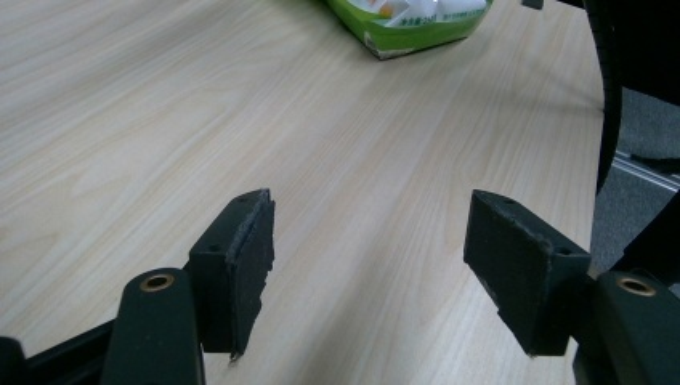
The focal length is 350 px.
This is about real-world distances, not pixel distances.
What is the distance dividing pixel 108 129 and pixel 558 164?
28.4 cm

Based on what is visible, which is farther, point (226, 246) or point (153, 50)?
point (153, 50)

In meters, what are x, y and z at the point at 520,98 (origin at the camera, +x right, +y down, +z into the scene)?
(0.138, -0.072, 0.265)

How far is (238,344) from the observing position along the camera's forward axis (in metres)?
0.073

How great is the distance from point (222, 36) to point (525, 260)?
0.898 feet

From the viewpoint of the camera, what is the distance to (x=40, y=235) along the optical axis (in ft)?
0.541

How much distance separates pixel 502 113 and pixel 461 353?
0.575 ft

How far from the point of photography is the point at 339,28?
29.5 cm

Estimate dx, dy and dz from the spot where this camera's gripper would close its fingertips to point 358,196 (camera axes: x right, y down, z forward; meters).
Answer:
(0.001, -0.005, 0.083)

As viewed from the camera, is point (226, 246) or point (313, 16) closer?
point (226, 246)

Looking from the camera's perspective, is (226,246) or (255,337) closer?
(226,246)

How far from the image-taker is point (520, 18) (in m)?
0.341

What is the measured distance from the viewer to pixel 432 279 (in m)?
0.172

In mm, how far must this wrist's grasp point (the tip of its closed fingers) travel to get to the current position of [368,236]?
71

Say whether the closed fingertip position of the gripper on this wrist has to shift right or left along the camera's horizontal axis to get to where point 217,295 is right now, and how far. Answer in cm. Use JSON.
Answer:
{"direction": "left", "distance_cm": 3.4}

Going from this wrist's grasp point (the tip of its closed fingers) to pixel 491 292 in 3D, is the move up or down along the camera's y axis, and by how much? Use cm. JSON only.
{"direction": "down", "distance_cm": 1.8}

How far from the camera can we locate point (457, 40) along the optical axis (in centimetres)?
30.3

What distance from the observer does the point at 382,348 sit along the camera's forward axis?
15.1 cm

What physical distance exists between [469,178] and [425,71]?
106 mm

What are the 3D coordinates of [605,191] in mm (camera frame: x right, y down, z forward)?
(810, -3, 1054)

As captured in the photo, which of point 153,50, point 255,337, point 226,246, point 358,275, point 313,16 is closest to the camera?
point 226,246

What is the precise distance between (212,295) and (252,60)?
0.227 meters

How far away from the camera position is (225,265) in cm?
6.9

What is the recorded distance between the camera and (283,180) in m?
0.198

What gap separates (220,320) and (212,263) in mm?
12

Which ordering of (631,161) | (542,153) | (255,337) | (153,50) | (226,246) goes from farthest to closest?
(631,161) > (153,50) > (542,153) > (255,337) > (226,246)

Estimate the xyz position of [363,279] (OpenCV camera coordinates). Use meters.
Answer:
(0.011, 0.042, 0.168)
